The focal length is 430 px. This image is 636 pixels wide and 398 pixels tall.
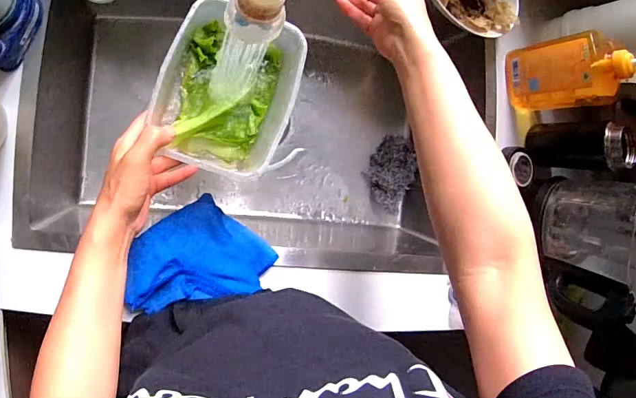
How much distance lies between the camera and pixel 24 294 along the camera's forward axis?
0.415 meters

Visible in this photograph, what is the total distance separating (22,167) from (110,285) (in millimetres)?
215

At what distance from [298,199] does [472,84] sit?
0.402 metres

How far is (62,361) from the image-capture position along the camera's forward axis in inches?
10.82

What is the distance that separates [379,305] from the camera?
1.787ft

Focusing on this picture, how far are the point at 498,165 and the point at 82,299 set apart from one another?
0.363m

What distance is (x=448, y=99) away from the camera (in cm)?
33.9

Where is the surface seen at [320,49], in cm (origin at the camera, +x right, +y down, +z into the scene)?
(1.4, -26.4, 72.2)

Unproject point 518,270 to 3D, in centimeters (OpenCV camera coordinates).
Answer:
(15.3, 4.8, 29.0)

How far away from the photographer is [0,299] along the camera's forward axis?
401mm

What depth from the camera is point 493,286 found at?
29.0 centimetres

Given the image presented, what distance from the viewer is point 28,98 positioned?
39.9 cm

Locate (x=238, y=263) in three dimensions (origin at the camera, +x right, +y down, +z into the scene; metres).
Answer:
(-0.090, 0.073, 0.474)

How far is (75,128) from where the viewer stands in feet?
1.907

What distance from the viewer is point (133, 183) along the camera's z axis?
1.092ft
